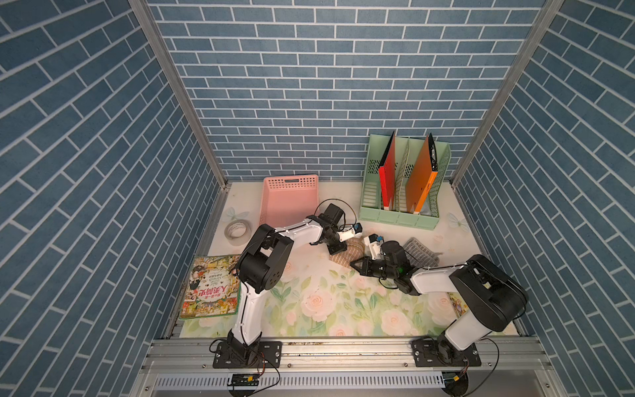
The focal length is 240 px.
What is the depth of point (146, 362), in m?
0.742
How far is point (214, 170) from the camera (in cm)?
119.1
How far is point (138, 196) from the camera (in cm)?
71.5
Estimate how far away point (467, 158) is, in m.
1.141
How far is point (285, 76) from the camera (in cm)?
87.4
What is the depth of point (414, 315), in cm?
83.2
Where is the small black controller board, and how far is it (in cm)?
(236, 378), 72.6 cm
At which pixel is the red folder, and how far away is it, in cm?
(387, 167), 88.8 cm
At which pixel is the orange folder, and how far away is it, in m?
(420, 181), 0.865 m
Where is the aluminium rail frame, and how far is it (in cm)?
(308, 367), 73.8 cm
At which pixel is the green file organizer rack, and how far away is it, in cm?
(407, 150), 105.1 cm
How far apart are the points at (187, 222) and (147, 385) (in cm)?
52.3
